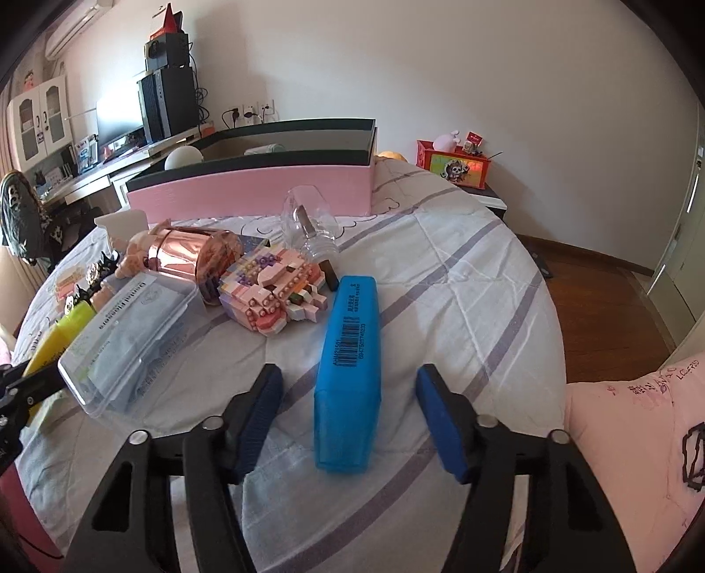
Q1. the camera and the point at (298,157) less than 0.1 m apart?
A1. No

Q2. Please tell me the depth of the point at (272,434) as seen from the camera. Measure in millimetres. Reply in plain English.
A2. The camera is separated from the point at (272,434) by 99 mm.

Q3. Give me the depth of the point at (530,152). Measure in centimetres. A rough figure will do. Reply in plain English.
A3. The camera sees the point at (530,152) at a depth of 109 cm.

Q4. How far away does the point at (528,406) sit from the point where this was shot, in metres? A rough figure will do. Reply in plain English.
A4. Relative to the camera, the point at (528,406) sits at a depth of 0.10 m.

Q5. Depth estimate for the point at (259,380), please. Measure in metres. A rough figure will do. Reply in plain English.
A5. Along the camera's viewing axis, the point at (259,380) is 0.10 m out.

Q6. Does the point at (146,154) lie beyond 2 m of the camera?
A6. No

